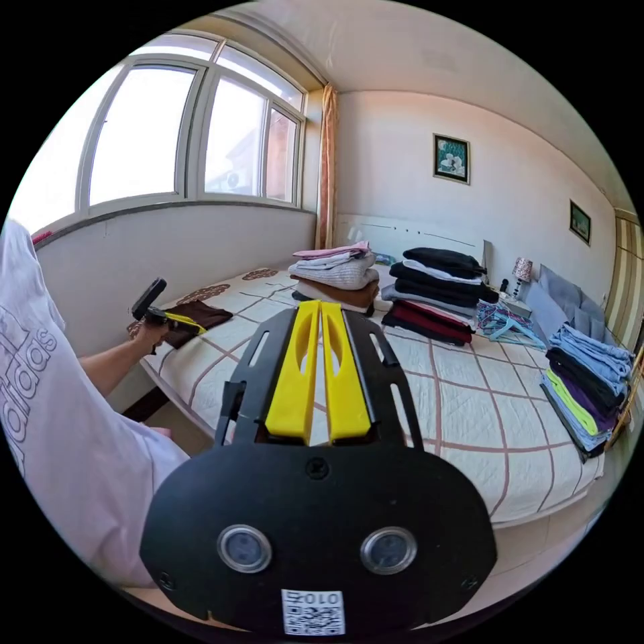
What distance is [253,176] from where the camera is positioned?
1.287 metres

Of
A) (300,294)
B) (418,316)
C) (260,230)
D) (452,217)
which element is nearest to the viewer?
(418,316)

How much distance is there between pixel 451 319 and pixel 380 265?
4.553 ft

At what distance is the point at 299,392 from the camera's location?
71mm

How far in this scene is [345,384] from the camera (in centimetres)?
7.4

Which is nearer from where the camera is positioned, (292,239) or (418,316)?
(418,316)

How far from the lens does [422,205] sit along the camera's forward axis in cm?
168.1

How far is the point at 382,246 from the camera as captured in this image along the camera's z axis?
2017 millimetres

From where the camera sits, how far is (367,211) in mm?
1934

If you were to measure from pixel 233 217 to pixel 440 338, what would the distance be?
1.386 m

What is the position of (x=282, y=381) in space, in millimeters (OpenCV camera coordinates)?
(-16, 21, 74)

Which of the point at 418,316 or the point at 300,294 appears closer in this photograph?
the point at 418,316

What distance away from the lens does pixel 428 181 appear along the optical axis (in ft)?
5.030

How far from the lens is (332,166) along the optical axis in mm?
1597

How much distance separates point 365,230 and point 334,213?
41.9 cm

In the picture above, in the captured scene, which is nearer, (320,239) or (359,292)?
(359,292)

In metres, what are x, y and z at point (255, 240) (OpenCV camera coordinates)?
(-0.517, -0.683, 1.309)

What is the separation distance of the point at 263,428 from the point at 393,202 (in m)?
2.417

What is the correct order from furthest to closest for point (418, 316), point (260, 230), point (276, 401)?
point (260, 230)
point (418, 316)
point (276, 401)

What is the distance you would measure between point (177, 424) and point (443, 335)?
1460 millimetres

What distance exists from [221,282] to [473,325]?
1336mm

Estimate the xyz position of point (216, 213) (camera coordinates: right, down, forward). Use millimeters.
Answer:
(-675, -730, 951)

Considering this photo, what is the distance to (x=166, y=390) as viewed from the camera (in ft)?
1.500
